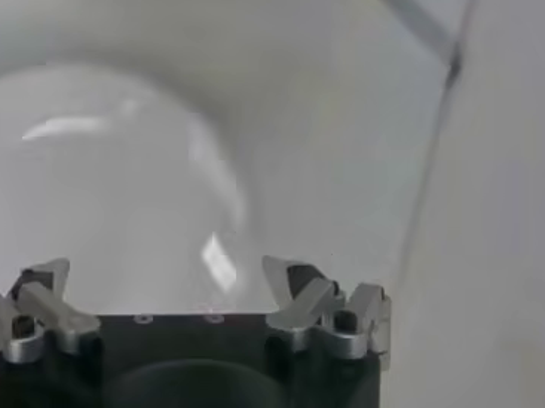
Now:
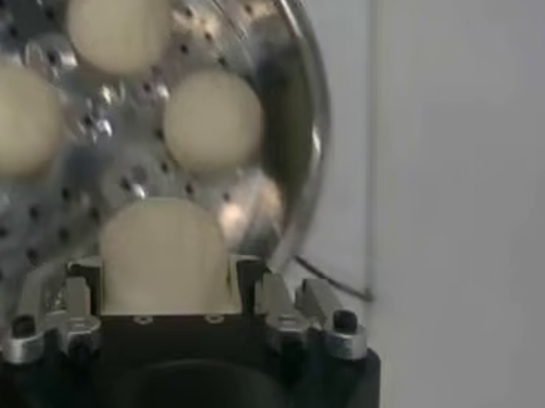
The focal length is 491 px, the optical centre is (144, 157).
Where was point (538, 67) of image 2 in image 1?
out of view
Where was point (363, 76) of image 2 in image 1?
out of view
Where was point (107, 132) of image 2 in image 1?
out of view
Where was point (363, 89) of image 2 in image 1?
out of view
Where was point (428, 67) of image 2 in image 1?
out of view
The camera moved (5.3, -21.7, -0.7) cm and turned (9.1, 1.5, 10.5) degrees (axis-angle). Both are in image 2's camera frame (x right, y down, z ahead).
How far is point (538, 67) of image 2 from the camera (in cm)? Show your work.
Match in image 1: out of view, so can't triangulate
Estimated depth ≈ 59.1 cm
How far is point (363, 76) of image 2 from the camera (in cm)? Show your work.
Match in image 1: out of view, so can't triangulate
Estimated depth ≈ 60.5 cm
